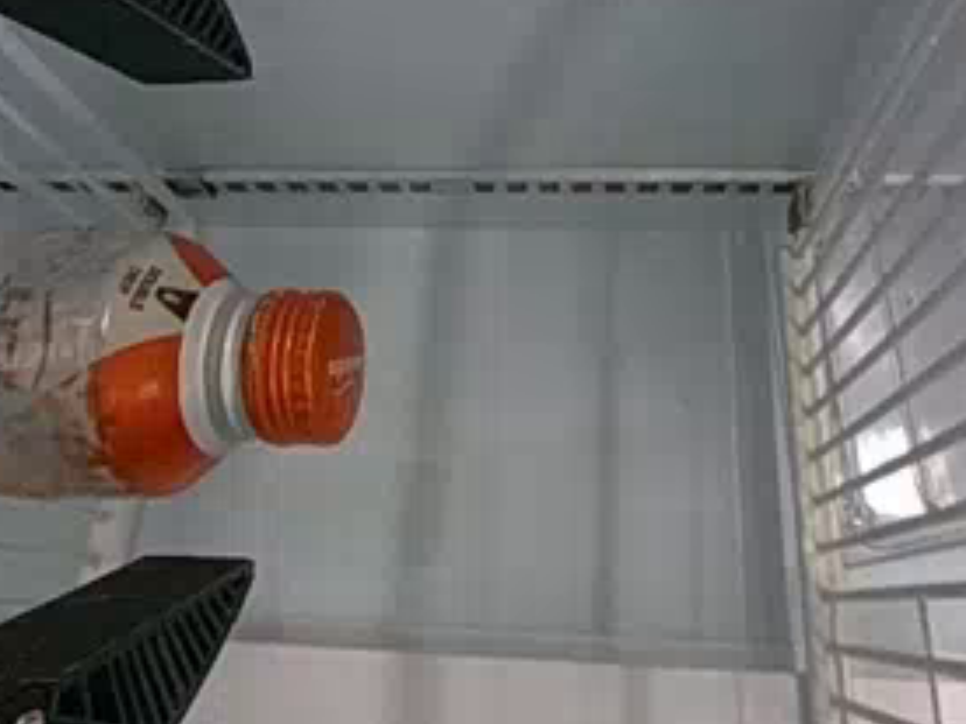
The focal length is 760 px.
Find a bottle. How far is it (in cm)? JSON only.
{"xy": [103, 362], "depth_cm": 16.0}
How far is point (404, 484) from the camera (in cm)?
32.6
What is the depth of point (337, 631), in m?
0.306
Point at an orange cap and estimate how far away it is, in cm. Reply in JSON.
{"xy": [302, 348], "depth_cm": 17.0}
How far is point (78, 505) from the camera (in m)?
0.294
